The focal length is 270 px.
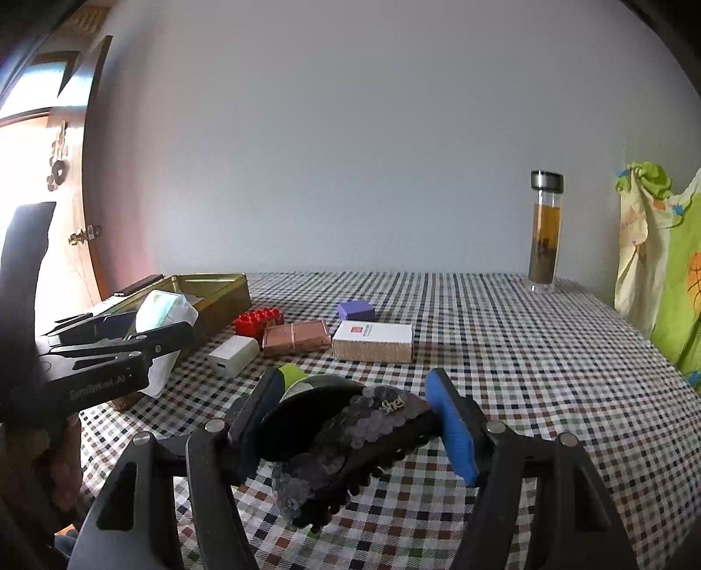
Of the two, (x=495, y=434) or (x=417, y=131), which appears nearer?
(x=495, y=434)

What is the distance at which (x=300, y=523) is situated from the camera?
0.063 meters

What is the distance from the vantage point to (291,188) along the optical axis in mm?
520

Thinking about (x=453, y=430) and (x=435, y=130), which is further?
(x=435, y=130)

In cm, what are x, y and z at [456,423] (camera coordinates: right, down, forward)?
(3.4, 4.0, 7.7)

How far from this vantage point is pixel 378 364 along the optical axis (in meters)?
0.252

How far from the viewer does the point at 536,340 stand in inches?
10.22

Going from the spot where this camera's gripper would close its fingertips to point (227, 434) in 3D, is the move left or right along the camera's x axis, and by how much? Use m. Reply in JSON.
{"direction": "left", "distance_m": 0.040}

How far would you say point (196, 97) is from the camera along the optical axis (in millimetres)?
468

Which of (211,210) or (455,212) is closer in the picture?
(455,212)

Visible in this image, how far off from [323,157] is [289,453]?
0.528 m

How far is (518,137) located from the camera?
380 mm

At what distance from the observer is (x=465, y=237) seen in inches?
18.99

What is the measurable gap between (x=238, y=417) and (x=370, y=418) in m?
0.044

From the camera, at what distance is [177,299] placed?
0.161 metres

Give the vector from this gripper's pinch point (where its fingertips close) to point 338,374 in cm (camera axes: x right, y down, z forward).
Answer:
(-1.4, 3.1, 11.2)

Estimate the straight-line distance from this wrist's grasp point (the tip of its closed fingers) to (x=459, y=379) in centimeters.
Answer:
13.5

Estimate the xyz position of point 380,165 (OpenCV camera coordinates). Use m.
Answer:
(0.054, -0.260, 0.467)

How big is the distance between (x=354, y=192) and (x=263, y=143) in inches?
9.44

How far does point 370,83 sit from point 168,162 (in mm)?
581

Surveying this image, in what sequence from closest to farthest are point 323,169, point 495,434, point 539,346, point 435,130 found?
point 495,434, point 539,346, point 435,130, point 323,169

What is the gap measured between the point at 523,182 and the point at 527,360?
381mm

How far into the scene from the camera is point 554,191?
32.6cm

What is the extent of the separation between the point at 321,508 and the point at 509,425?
0.160 metres

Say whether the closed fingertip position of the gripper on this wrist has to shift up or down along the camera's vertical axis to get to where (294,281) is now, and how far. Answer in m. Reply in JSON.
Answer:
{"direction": "up", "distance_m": 0.075}

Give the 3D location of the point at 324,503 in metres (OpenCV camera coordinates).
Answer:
(-0.009, 0.064, 0.067)

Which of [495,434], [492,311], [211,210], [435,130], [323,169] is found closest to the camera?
[495,434]
